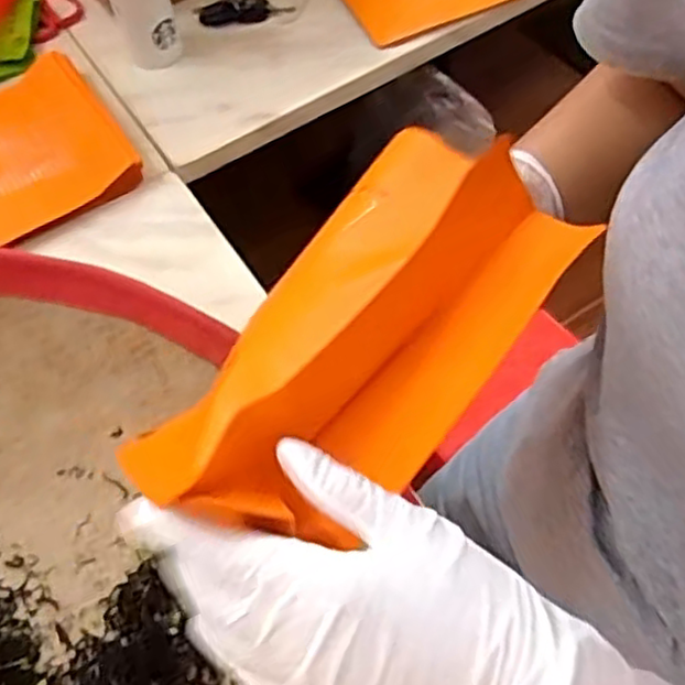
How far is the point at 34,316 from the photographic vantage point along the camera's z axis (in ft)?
2.216

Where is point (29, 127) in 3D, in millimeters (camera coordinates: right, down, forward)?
(-372, -256, 889)

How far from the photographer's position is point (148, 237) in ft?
2.675

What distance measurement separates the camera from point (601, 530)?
404 mm

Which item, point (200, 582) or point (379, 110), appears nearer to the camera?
point (200, 582)

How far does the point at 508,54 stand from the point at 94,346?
1507mm

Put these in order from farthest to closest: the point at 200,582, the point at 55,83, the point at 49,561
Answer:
the point at 55,83, the point at 49,561, the point at 200,582

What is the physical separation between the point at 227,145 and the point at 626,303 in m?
0.666

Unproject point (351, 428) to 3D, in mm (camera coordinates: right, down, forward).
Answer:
(4, 37, 321)

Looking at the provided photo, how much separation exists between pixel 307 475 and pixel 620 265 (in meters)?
0.150

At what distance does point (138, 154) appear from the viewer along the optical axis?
865 mm

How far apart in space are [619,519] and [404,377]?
12.6 centimetres

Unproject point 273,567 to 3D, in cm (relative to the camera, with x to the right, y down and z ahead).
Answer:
(-2.4, 7.8, 26.0)

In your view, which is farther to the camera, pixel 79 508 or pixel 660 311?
pixel 79 508

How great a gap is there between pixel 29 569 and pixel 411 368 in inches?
18.01

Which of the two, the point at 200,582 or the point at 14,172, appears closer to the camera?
the point at 200,582

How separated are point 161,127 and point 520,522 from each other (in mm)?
637

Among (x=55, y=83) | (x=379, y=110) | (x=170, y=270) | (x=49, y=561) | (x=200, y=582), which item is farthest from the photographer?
(x=379, y=110)

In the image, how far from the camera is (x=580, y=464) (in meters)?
0.426

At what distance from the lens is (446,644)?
24.6cm

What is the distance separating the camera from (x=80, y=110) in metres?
0.905

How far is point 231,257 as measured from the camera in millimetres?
788

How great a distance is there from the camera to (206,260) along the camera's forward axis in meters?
0.791
